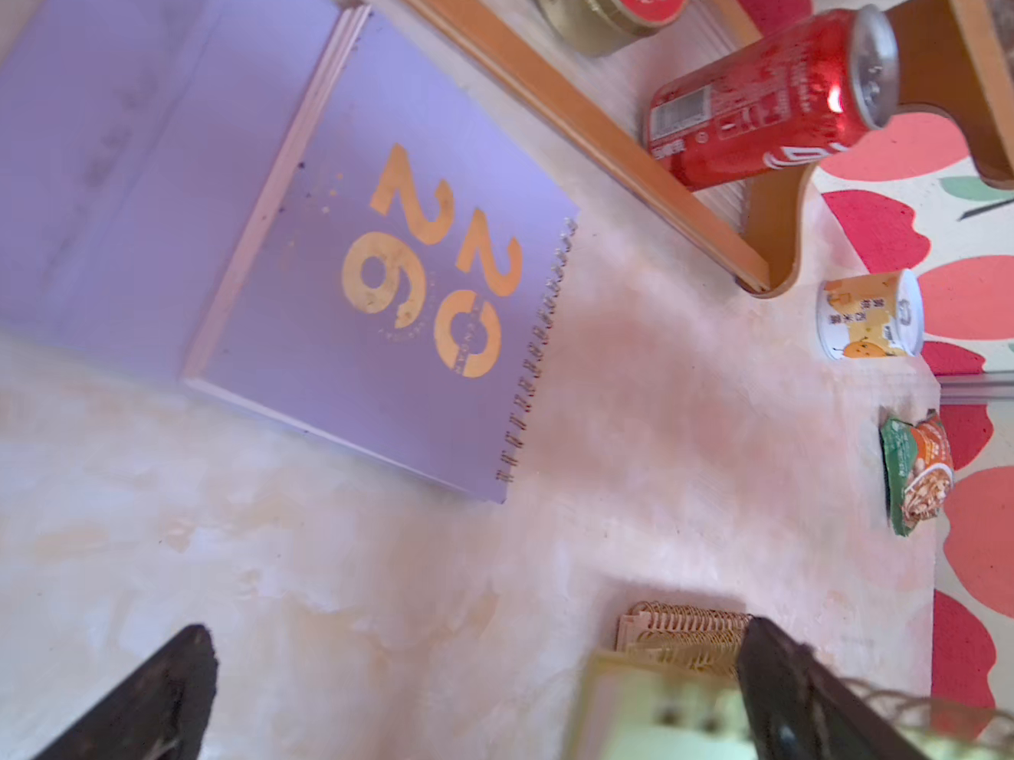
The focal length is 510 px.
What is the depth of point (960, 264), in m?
0.593
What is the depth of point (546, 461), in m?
0.263
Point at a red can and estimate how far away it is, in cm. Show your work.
Pixel: (768, 103)
Edges: (749, 45), (805, 164)
Span in pixels = √((805 - 749)² + (164 - 45)²) = 132 px
Real span ≈ 6.5 cm
Depth = focal length × real span / span in pixels = 510 × 6.5 / 132 = 25.1 cm
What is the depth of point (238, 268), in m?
0.170
